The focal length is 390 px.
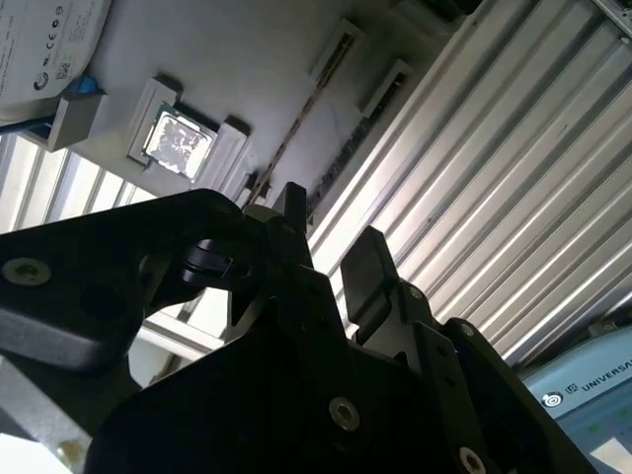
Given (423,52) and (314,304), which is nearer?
(314,304)

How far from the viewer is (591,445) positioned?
0.353 meters

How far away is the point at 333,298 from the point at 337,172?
17.8 cm

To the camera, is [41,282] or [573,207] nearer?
[41,282]

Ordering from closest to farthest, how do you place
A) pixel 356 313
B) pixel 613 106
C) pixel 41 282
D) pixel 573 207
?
pixel 41 282, pixel 356 313, pixel 613 106, pixel 573 207

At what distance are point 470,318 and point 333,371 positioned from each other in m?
0.289

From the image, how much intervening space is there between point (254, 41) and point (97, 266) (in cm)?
19.1

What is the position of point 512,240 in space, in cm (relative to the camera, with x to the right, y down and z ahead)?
(14.9, 0.3, 29.3)

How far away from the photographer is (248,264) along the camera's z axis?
0.107 metres

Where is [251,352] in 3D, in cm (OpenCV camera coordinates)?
(-1.3, 2.3, 7.7)

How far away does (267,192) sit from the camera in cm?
26.3

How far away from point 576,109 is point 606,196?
7.2cm

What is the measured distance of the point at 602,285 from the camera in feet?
1.020

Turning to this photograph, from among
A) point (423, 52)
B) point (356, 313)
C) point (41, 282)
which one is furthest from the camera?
point (423, 52)

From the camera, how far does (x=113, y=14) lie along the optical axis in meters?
0.217

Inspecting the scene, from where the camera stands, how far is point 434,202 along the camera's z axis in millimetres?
279

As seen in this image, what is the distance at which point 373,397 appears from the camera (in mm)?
75

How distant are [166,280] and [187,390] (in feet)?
0.119

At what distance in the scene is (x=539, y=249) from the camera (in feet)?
0.972

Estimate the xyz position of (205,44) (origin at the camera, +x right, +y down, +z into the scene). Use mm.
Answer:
(-63, -111, 224)

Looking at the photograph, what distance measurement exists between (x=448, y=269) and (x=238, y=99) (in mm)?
198

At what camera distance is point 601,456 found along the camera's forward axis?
1.180 feet

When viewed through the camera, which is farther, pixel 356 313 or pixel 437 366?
pixel 356 313
